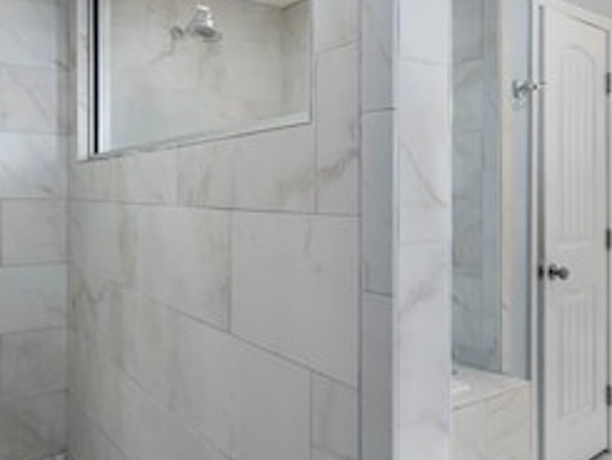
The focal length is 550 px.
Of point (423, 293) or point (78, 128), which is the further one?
point (78, 128)

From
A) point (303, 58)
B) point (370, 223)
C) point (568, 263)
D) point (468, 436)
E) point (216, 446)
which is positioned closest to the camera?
point (370, 223)

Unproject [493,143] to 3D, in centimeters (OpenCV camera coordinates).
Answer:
(75, -37, 231)

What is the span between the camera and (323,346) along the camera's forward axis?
107 centimetres

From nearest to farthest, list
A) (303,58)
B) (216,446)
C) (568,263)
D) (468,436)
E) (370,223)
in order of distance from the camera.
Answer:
(370,223) → (303,58) → (216,446) → (468,436) → (568,263)

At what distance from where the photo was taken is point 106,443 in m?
2.12

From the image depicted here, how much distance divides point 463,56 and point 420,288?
1730 mm

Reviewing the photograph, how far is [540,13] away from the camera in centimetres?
240

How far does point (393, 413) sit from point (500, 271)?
154 cm

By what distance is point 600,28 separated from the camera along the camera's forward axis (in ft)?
8.96

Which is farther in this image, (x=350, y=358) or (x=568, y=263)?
(x=568, y=263)

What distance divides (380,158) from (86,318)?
1.79 meters

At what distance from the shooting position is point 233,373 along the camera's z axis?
133 cm

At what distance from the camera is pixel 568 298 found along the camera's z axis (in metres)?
2.62

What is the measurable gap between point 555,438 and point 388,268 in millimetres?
2099

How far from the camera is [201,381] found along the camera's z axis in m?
1.47

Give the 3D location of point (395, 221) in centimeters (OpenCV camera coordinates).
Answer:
(14, -2, 90)

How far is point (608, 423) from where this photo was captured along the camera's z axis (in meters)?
2.92

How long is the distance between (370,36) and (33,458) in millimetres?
2480

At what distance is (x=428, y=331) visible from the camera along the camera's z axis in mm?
968

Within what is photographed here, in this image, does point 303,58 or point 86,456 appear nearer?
point 303,58

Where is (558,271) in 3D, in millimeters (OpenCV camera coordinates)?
(1065, 156, 2489)

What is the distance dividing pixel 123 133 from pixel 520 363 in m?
1.88
